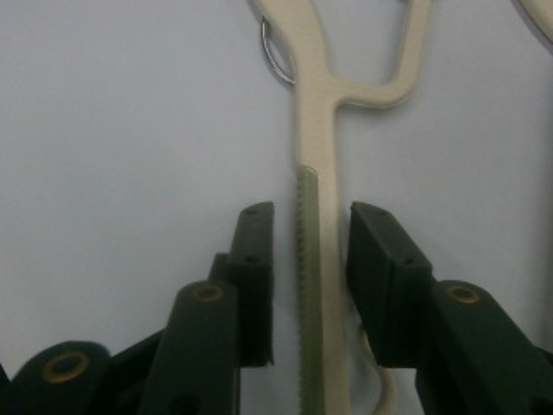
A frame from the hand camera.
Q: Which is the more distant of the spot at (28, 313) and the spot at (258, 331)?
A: Of the spot at (28, 313) and the spot at (258, 331), the more distant from the viewpoint is the spot at (28, 313).
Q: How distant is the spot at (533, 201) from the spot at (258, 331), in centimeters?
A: The spot at (258, 331) and the spot at (533, 201) sit about 9.3 centimetres from each other.
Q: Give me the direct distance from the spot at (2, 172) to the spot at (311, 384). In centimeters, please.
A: Straight-line distance, the spot at (2, 172) to the spot at (311, 384): 11.6 centimetres.
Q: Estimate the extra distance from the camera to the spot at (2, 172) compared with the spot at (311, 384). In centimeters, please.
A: Along the optical axis, the spot at (2, 172) lies beyond the spot at (311, 384) by 3.2 centimetres.
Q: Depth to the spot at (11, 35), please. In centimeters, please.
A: The depth of the spot at (11, 35) is 13.0 centimetres.
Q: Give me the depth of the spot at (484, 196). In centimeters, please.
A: The spot at (484, 196) lies at roughly 11.4 centimetres from the camera.
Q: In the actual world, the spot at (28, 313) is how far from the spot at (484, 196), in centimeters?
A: The distance of the spot at (28, 313) from the spot at (484, 196) is about 14.3 centimetres.
